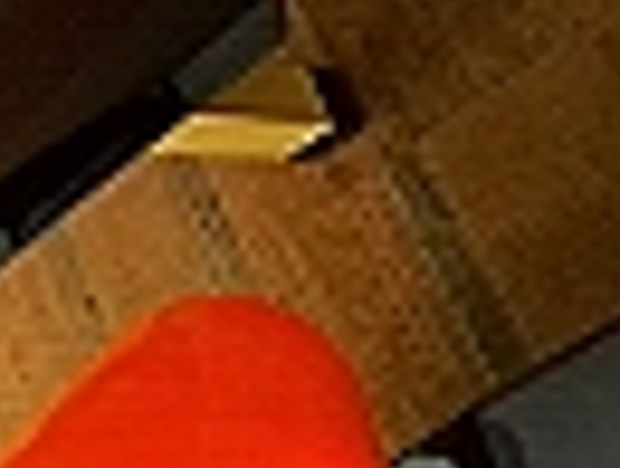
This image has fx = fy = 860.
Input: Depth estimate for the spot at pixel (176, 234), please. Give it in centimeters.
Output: It's 121.7 cm away.
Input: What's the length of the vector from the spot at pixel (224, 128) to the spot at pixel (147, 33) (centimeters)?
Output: Best guess: 66.7 cm.
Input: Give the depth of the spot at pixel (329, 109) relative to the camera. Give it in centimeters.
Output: About 103.3 cm.
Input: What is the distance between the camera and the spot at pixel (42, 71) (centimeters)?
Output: 14.5 cm or so.
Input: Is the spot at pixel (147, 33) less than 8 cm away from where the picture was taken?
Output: no
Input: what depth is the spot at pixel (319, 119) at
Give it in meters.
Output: 0.928 m from the camera.
